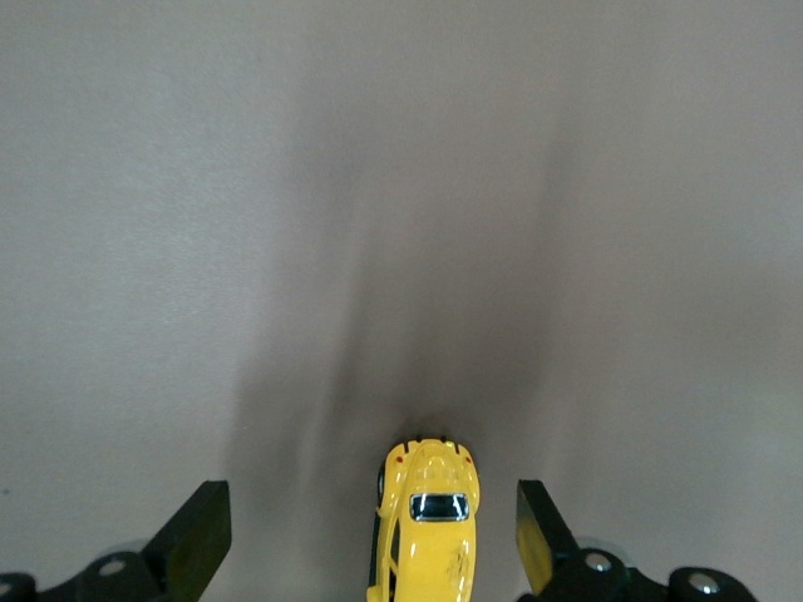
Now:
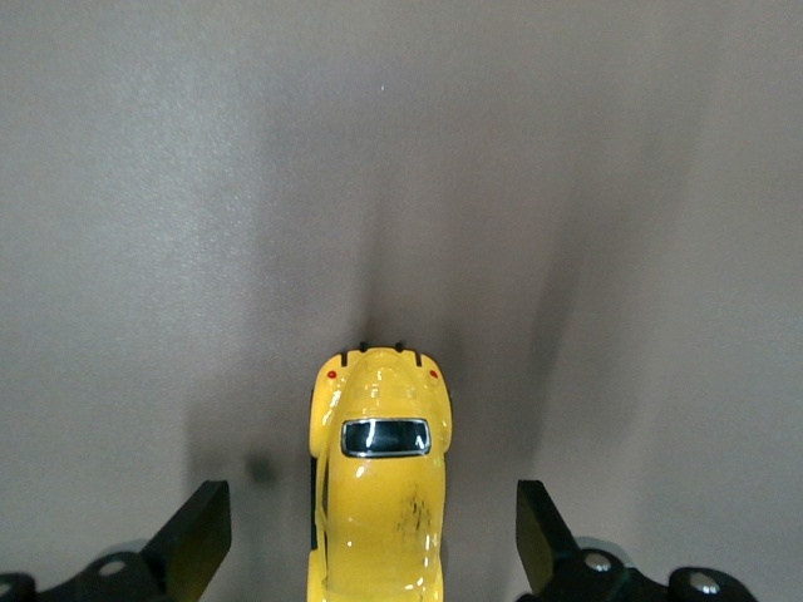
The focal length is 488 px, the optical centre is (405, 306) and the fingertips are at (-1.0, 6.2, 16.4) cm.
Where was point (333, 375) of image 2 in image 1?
[400, 460]
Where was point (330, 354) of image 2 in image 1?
[395, 442]
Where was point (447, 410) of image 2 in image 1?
[476, 485]
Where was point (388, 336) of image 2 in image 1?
[435, 429]
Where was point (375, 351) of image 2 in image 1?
[428, 442]
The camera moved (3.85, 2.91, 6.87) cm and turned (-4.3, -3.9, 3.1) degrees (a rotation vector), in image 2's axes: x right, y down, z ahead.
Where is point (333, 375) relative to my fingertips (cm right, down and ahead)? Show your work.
Same point in image 1: (400, 460)
Lens distortion: small
Without the rotation = (400, 460) rotated by (4.3, 3.9, -3.1) degrees = (440, 420)
Shift in x = 440 - 333 = 107 px
Pixels from centre = 440 - 405 = 35 px
Depth = (focal length * move right - pixels from centre * move ahead) / shift = (488 * 3.85 - 35 * 6.87) / 107 = (1878.8 - 240.45) / 107 = 1638.35 / 107 = 15.3 cm
Right of the camera = (x - centre x) * depth / focal length = (333 - 405) * 15.3 / 488 = -2.3 cm
Down from the camera = (y - centre y) * depth / focal length = (375 - 306) * 15.3 / 488 = 2.2 cm
From the fingertips = (right, down, depth) - fingertips = (-2.3, 2.2, 15.3) - (-1.0, 6.2, 16.4) = (-1.3, -4.0, -1.1) cm
Between the fingers? no
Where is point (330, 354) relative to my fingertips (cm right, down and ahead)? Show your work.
Same point in image 1: (395, 442)
Lens distortion: small
Without the rotation = (395, 442) rotated by (4.3, 3.9, -3.1) degrees = (434, 403)
Shift in x = 434 - 330 = 104 px
Pixels from centre = 434 - 405 = 29 px
Depth = (focal length * move right - pixels from centre * move ahead) / shift = (488 * 3.85 - 29 * 6.87) / 104 = (1878.8 - 199.23) / 104 = 1679.57 / 104 = 16.1 cm
Right of the camera = (x - centre x) * depth / focal length = (330 - 405) * 16.1 / 488 = -2.5 cm
Down from the camera = (y - centre y) * depth / focal length = (354 - 306) * 16.1 / 488 = 1.6 cm
From the fingertips = (right, down, depth) - fingertips = (-2.5, 1.6, 16.1) - (-1.0, 6.2, 16.4) = (-1.5, -4.6, -0.3) cm
Between the fingers? no
